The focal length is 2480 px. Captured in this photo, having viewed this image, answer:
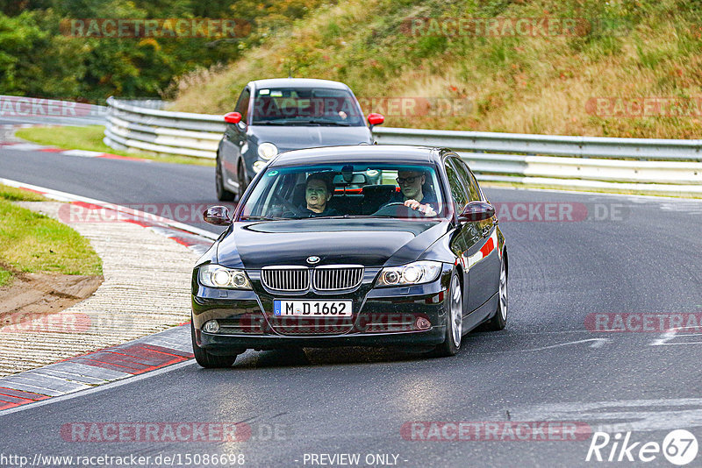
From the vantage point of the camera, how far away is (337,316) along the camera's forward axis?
16547 mm

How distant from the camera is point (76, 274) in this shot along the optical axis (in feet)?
86.1

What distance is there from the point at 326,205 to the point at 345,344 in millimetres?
2485

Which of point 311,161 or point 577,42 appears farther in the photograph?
point 577,42

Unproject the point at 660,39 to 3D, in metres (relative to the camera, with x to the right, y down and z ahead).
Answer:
(7.67, -4.82, 61.37)

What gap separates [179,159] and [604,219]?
21761 millimetres

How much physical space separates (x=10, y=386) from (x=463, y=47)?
51.8 m

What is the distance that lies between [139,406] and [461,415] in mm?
2479

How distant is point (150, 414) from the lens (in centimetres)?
1472

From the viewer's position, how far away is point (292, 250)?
55.9 feet

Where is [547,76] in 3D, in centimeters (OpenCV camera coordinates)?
(488, -392, 6166)

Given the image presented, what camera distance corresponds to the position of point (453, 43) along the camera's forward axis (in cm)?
6906

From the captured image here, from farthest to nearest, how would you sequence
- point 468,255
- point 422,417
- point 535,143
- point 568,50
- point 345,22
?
point 345,22 → point 568,50 → point 535,143 → point 468,255 → point 422,417

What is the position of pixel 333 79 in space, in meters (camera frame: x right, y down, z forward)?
(-0.51, -4.37, 69.94)

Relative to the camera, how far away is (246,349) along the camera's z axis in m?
17.2

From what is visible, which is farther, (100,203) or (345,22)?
(345,22)

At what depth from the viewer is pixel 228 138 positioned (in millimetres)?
37156

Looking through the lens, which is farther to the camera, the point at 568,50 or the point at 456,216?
the point at 568,50

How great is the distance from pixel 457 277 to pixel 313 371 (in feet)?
4.34

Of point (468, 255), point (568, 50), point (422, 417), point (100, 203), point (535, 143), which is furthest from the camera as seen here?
point (568, 50)

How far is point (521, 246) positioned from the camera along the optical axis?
30.4 m

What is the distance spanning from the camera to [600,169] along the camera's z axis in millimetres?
44437

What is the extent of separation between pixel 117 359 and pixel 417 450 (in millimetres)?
6583
